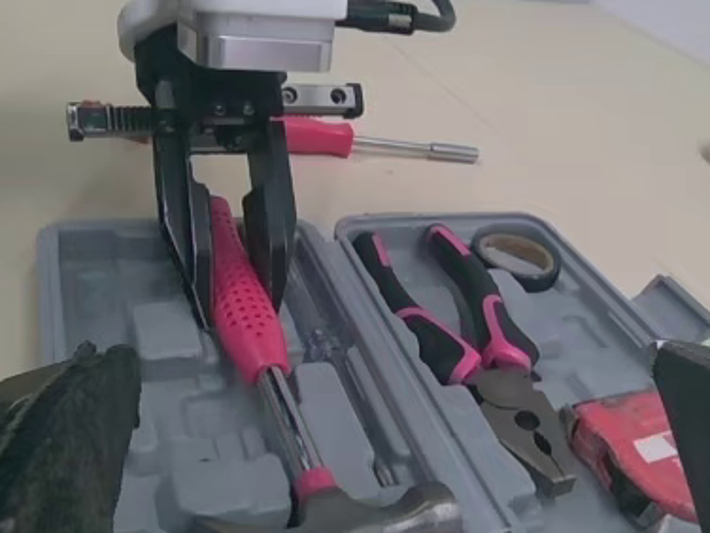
nearer of the surface at (x=354, y=375) and the surface at (x=675, y=59) - The surface at (x=354, y=375).
sensor-to-surface at (x=550, y=227) distance - 37.7 cm.
the surface at (x=546, y=382)/the surface at (x=329, y=231) farther from lens - The surface at (x=329, y=231).
camera range to the surface at (x=554, y=481) - 24.2 cm.
the surface at (x=525, y=248) distance from lens - 37.2 cm.
the surface at (x=554, y=481) distance from the surface at (x=550, y=227) - 16.6 cm.
